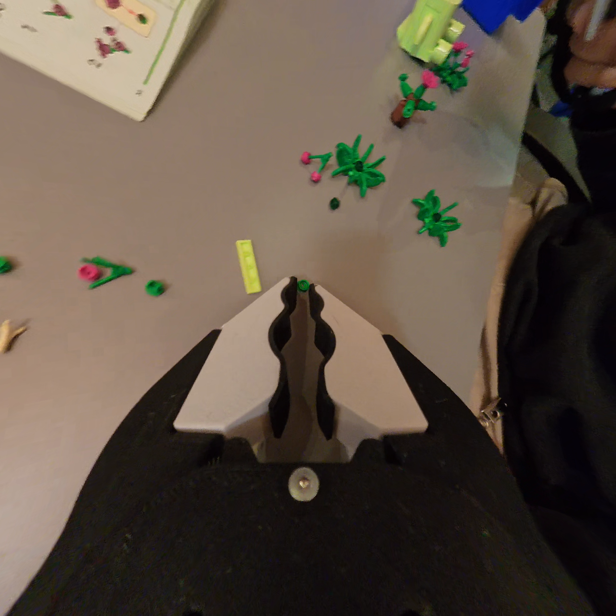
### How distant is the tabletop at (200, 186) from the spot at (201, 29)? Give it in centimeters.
12.1 cm

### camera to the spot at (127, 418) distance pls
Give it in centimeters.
6.6 cm

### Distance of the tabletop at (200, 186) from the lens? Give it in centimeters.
15.2 cm

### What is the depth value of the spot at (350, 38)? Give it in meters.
0.232 m

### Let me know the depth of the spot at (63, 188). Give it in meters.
0.126 m

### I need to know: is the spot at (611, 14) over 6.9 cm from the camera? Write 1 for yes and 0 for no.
1

